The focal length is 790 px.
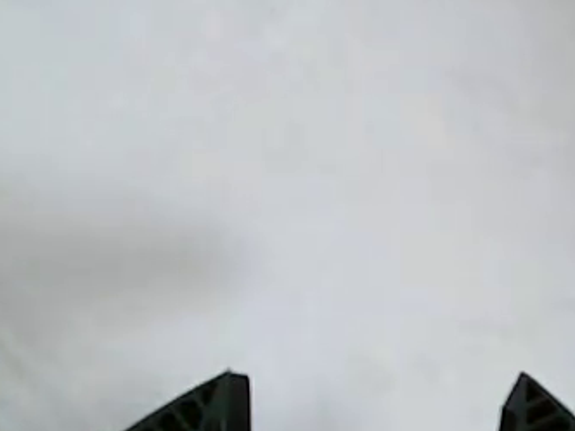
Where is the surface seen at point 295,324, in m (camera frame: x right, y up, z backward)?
(0.002, -0.024, -0.175)

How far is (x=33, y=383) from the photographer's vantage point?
0.574ft

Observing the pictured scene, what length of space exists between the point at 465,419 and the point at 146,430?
0.104 metres

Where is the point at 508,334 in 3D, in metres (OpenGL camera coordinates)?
(0.051, -0.028, -0.183)

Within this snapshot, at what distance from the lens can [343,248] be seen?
16.8cm

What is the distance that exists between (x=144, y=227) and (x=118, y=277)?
1.3cm

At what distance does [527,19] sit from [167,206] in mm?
77

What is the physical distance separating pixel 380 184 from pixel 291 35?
0.116ft

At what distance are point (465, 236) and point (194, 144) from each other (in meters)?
0.061

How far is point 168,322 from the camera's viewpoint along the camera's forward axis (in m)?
0.172

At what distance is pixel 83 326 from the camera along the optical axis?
0.170 m

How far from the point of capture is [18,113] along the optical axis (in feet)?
0.487

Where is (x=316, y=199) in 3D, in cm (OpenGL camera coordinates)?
(0.6, 0.3, -16.2)

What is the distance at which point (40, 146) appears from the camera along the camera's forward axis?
0.497 ft

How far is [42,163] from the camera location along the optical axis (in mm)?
153

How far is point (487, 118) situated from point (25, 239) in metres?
0.096

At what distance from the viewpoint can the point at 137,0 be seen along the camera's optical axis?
0.466 ft

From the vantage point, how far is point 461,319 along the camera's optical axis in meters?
0.179
